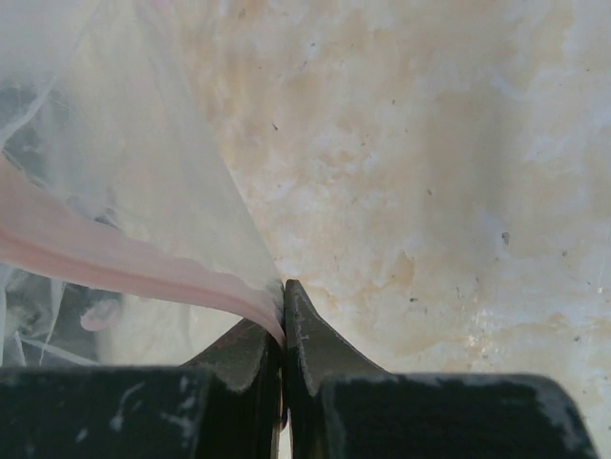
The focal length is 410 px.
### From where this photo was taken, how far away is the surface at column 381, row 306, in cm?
24.7

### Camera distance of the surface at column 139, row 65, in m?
0.333

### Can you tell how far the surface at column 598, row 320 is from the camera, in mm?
189

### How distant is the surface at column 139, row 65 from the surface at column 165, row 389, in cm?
35.7

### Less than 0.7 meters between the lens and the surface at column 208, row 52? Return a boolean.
true

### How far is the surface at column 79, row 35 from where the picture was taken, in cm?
33.5

